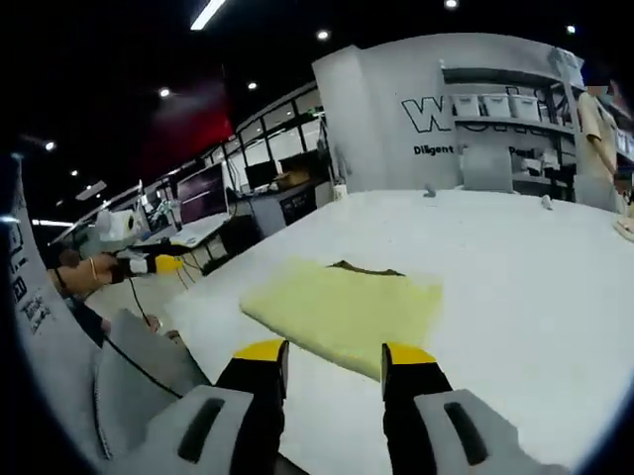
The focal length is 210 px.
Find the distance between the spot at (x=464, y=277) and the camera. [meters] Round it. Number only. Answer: 0.36
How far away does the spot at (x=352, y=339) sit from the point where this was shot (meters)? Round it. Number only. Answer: 0.30
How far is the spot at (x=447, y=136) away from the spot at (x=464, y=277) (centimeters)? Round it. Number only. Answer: 251
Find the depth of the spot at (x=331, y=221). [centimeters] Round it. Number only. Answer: 86
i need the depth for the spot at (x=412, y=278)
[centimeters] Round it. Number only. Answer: 40
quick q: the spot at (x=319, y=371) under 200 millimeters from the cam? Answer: no
